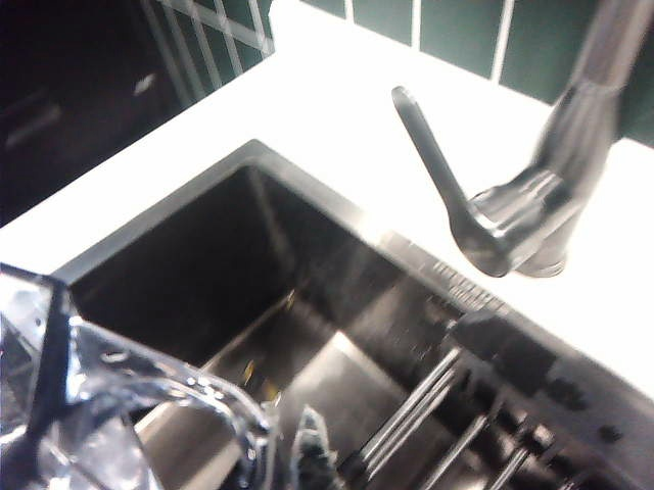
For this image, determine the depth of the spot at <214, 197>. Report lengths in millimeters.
That's 413 mm.
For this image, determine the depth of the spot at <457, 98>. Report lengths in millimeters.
That's 376 mm.
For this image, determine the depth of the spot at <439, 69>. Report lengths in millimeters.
That's 381 mm.
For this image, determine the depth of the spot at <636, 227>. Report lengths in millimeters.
That's 331 mm.
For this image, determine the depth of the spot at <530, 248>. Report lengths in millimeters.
That's 244 mm.
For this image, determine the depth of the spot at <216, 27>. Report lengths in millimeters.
That's 621 mm.
